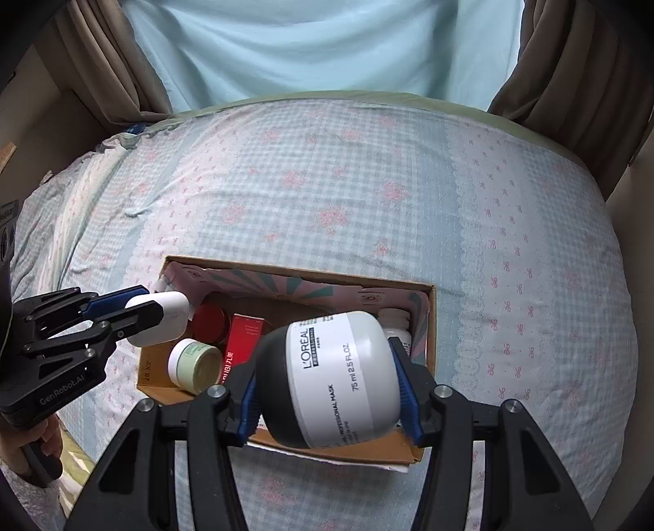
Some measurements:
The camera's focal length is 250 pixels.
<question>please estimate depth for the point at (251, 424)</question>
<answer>Around 0.074 metres.</answer>
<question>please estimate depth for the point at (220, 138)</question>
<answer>Around 0.495 metres.</answer>
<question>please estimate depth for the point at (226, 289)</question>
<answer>Around 0.317 metres.</answer>
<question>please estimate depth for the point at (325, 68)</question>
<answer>Around 0.613 metres.</answer>
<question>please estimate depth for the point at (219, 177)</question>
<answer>Around 0.441 metres.</answer>
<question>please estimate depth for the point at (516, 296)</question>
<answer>Around 0.290 metres.</answer>
